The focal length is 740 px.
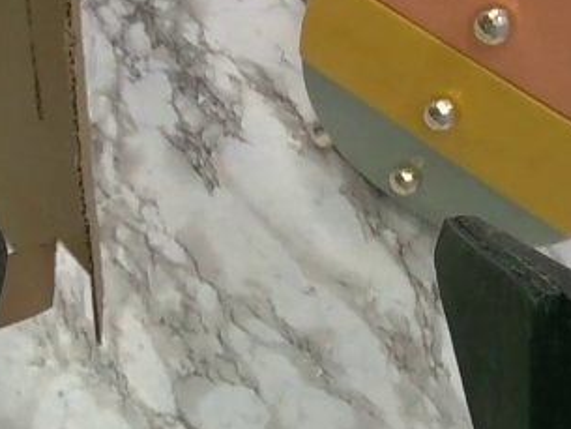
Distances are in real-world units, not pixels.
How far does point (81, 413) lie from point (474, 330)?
379 millimetres

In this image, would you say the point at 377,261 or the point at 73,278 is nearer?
the point at 73,278

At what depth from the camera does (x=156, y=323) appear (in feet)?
1.638

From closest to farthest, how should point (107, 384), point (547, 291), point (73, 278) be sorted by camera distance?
point (547, 291), point (107, 384), point (73, 278)

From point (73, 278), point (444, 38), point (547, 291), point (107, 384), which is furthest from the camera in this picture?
point (73, 278)

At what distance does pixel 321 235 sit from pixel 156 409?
0.173 meters

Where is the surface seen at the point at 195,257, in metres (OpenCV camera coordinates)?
(-0.064, 0.030, 0.528)

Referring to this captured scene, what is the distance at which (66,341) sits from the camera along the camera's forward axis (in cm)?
48.2

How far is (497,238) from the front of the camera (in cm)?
13.0

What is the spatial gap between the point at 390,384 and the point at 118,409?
17.8 cm

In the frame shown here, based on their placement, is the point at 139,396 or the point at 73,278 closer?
the point at 139,396

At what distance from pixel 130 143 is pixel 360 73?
0.631ft

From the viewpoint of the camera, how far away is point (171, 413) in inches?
18.57

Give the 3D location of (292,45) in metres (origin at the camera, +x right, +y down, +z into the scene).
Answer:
(0.006, -0.151, 0.649)

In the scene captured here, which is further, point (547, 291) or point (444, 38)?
point (444, 38)

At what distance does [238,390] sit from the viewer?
1.595 ft

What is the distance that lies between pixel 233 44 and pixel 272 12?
57mm

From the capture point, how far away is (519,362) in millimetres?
112

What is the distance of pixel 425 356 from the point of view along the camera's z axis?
52.2cm

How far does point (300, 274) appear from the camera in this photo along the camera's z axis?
53.6 centimetres

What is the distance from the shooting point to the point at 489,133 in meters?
0.453

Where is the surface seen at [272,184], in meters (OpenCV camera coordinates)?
(-0.011, -0.024, 0.570)

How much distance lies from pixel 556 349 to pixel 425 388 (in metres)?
0.426
